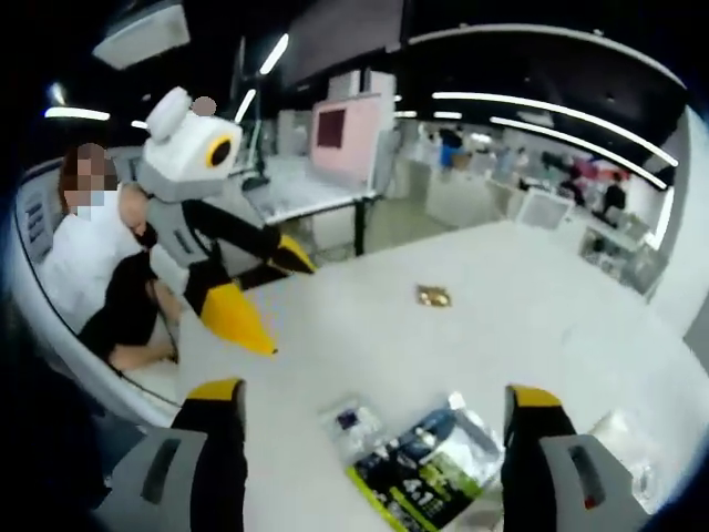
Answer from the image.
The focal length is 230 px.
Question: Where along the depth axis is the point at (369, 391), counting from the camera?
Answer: Around 10.3 in.

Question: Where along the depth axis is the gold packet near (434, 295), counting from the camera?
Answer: Around 16.8 in.

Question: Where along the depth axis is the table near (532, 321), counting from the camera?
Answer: Around 14.4 in.

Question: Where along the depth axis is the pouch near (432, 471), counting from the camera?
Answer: Around 6.8 in.

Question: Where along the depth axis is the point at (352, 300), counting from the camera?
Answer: Around 16.1 in.

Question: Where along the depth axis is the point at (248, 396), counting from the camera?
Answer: Around 9.4 in.

